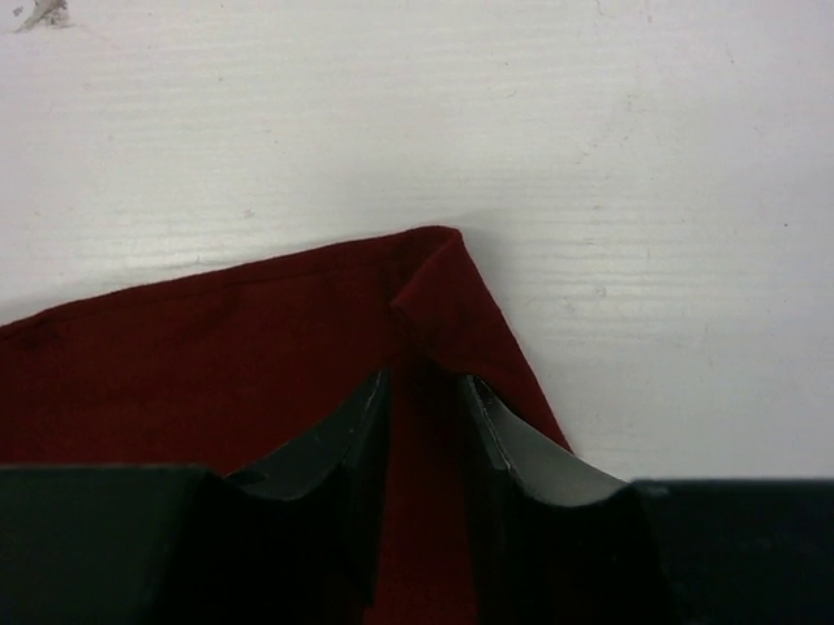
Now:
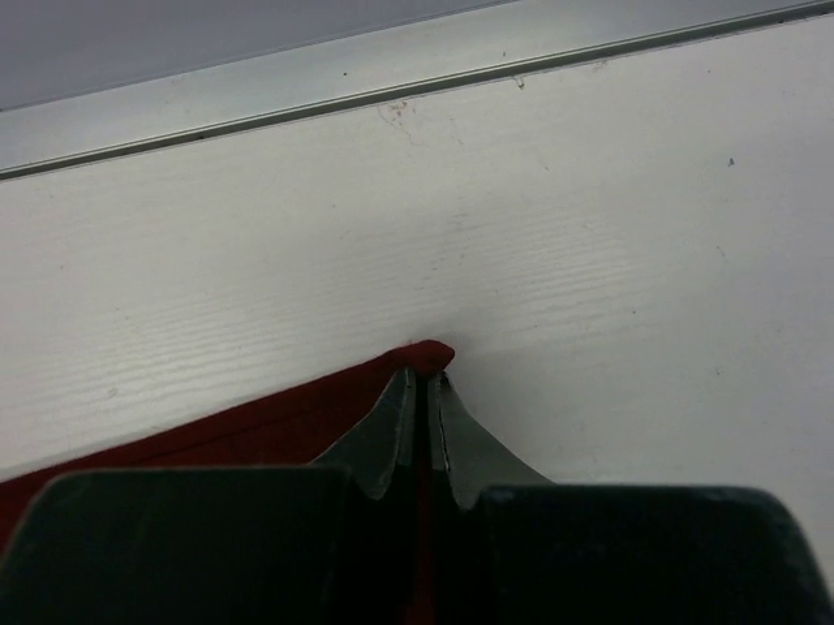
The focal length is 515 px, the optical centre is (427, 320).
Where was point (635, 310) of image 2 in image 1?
[786, 223]
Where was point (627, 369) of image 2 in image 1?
[763, 280]
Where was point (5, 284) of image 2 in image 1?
[162, 89]
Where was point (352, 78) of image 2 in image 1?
out of view
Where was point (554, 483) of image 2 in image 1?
on the gripper
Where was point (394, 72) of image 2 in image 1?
out of view
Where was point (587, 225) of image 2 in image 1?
[757, 128]
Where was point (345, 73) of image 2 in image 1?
out of view
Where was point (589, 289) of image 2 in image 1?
[744, 194]
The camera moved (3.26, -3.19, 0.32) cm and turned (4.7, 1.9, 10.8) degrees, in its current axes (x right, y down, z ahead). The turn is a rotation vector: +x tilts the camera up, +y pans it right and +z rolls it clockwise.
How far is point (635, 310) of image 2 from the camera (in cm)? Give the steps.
Match in image 1: (786, 223)
Lens distortion: small
Without the rotation = (786, 223) rotated by (-4.7, -1.9, -10.8) degrees = (736, 206)
Parallax in y = 206 - 310 = -104 px
Pixels from centre = 206 - 320 = -114 px
Depth = (focal length * move down - pixels from centre * move ahead) / parallax = (515 * (-3.19) - (-114) * 0.32) / (-104) = (-1642.85 - (-36.48)) / (-104) = -1606.37 / (-104) = 15.4 cm
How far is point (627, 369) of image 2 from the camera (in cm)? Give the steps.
Match in image 1: (763, 280)
Lens distortion: small
Without the rotation = (763, 280) rotated by (-4.7, -1.9, -10.8) degrees = (728, 264)
Parallax in y = 264 - 369 = -105 px
Pixels from centre = 264 - 320 = -56 px
Depth = (focal length * move down - pixels from centre * move ahead) / parallax = (515 * (-3.19) - (-56) * 0.32) / (-105) = (-1642.85 - (-17.92)) / (-105) = -1624.93 / (-105) = 15.5 cm
